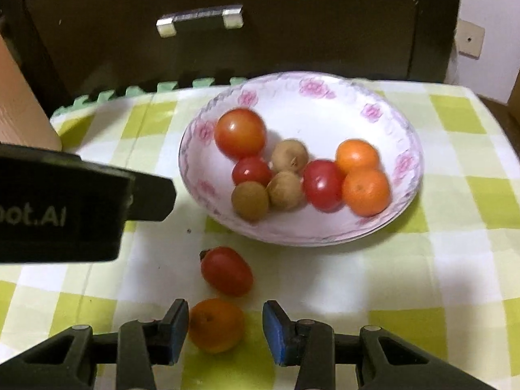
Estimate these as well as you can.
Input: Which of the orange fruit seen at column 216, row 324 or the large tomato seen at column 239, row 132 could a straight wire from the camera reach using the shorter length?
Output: the orange fruit
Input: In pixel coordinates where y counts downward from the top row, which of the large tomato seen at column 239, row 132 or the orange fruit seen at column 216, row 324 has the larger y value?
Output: the orange fruit
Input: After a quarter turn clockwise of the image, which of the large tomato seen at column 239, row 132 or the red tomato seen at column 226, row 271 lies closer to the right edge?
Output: the large tomato
